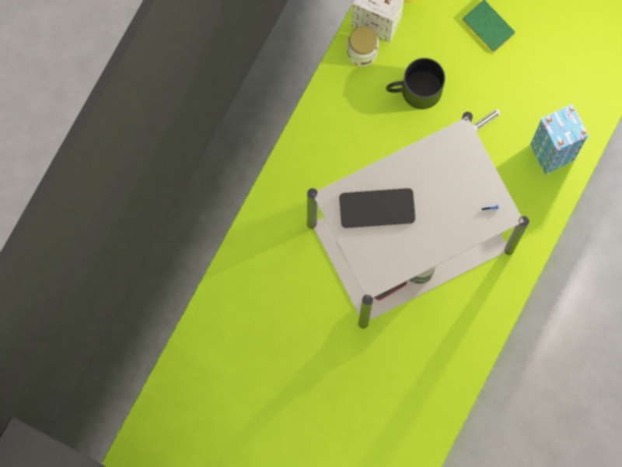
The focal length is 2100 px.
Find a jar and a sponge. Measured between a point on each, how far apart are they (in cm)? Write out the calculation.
Jar: pixel (362, 46), depth: about 434.4 cm
Sponge: pixel (488, 26), depth: about 442.7 cm
Offset in the image plane: about 27.1 cm
Depth offset = 442.7 - 434.4 = 8.3 cm
Straight-line distance = sqrt(offset in the image plane^2 + depth offset^2) = sqrt(27.1^2 + 8.3^2) = 28.3 cm
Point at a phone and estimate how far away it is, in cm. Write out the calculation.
Pixel: (377, 208)
Opposite edges: (339, 210), (414, 205)
Span in the image = sqrt((414 - 339)^2 + (210 - 205)^2) = 75 px
Real span: about 14.4 cm
Distance from the camera = focal length * real span / span in the image = 2100 * 14.4 / 75 = 403.2 cm
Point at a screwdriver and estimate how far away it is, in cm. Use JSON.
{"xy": [486, 120], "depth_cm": 439.9}
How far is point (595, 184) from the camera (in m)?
5.228
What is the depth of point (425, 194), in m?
4.077
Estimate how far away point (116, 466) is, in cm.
426.9
